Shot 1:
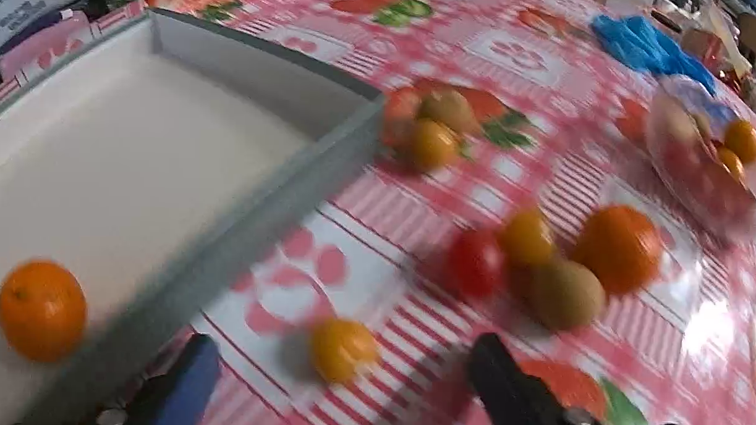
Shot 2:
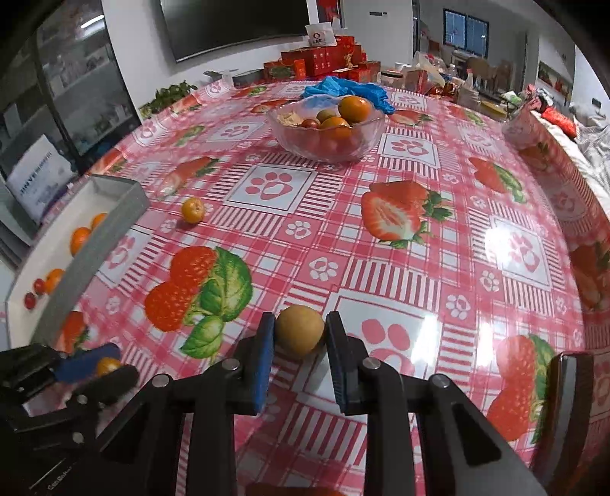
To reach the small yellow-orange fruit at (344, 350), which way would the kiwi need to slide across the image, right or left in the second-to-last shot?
left
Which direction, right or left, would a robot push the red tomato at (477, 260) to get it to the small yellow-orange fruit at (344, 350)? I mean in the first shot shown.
left
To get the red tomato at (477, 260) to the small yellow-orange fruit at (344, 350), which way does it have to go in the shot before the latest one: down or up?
down
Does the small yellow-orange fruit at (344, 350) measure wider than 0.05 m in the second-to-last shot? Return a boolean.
false
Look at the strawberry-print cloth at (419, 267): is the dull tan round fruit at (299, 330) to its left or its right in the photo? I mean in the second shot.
left
